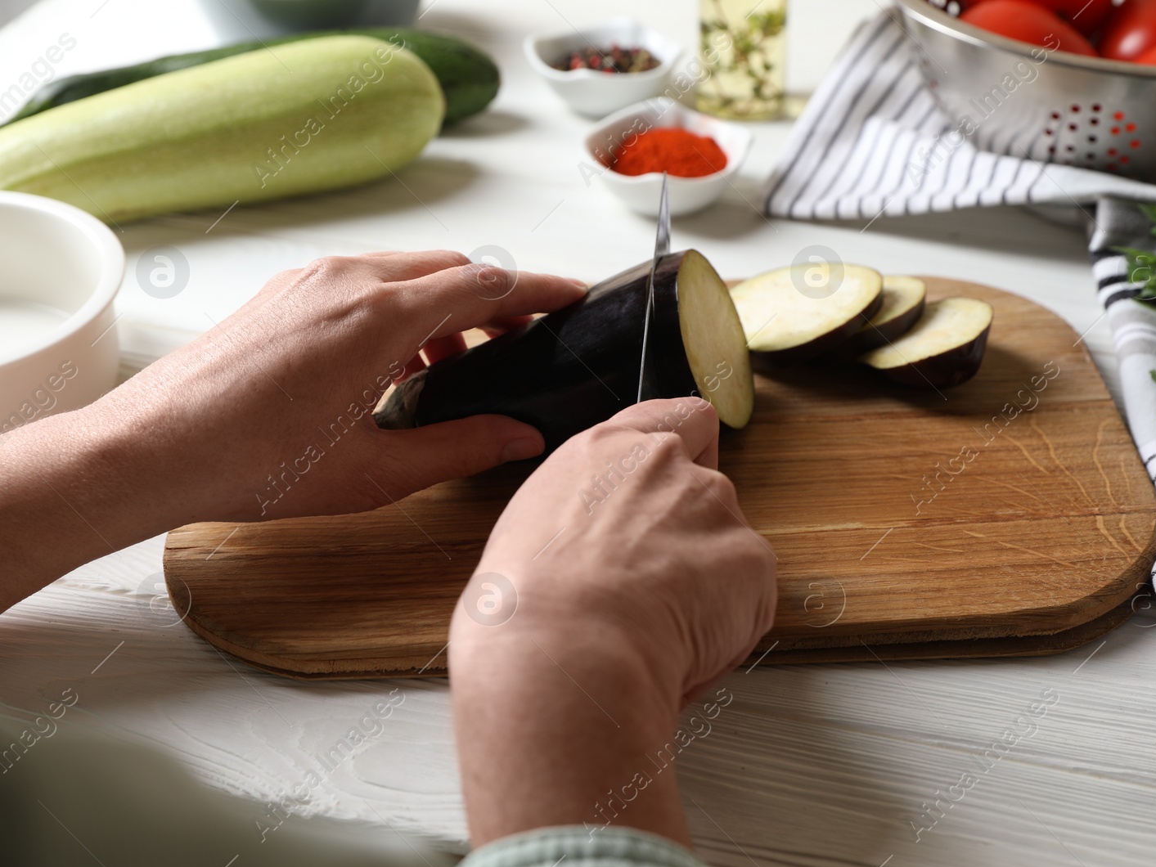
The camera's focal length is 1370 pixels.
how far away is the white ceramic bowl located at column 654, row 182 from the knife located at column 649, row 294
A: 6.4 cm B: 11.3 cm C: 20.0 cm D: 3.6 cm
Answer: C
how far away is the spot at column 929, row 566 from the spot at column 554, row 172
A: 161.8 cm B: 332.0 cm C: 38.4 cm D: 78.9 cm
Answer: C
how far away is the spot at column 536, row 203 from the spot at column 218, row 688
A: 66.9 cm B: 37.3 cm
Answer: B
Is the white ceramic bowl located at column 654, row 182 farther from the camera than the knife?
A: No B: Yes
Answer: B
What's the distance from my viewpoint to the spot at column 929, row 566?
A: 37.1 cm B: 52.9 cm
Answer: B
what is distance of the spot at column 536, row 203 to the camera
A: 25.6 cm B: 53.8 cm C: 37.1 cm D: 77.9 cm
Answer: D
